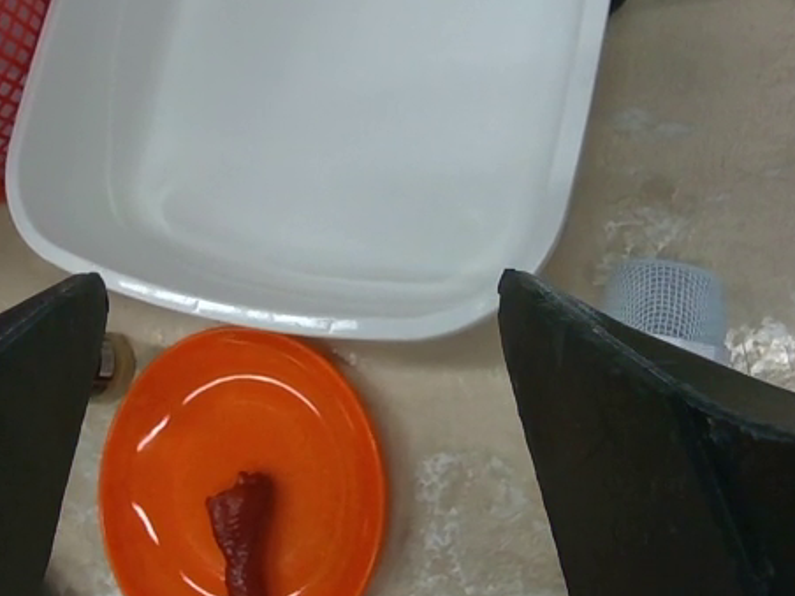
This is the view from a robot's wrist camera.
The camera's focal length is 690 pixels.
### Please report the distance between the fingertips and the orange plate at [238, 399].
About 214 millimetres

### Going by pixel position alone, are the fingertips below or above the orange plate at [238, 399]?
Above

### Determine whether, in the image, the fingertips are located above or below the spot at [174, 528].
Above

